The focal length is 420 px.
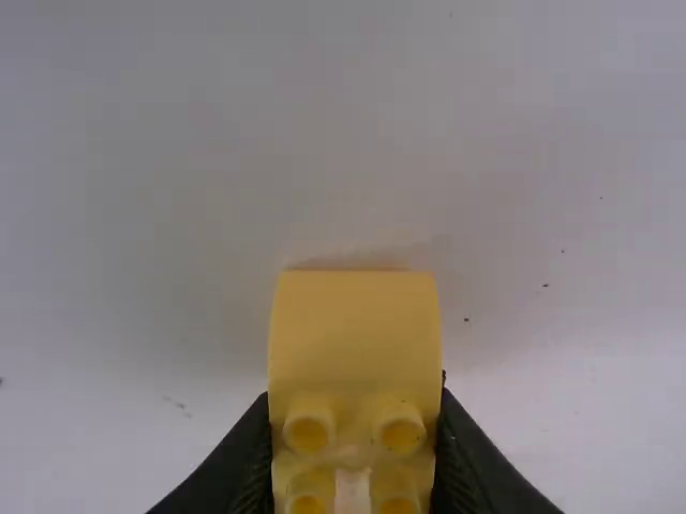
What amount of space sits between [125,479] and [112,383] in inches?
1.73

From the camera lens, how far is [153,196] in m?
0.076

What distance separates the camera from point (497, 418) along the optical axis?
0.140 metres

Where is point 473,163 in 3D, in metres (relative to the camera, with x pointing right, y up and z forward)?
(0.024, 0.019, 0.083)

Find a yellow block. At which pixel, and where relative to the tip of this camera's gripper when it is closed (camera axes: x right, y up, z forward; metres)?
(354, 333), offset (0.000, 0.021, -0.015)

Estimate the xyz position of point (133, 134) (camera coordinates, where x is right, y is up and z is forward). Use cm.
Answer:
(-3.7, 2.1, 7.0)

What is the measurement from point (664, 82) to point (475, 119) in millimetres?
38

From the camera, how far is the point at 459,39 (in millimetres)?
69

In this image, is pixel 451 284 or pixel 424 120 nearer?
pixel 424 120

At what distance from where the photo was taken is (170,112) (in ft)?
0.225

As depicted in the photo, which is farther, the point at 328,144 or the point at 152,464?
the point at 152,464

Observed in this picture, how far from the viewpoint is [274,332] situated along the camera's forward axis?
8.0 cm

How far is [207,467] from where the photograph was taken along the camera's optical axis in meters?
0.061

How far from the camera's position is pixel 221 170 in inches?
2.98

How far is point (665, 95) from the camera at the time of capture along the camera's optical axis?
81 millimetres

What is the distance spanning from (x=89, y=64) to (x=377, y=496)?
8.7 cm

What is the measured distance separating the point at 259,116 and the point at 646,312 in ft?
0.391
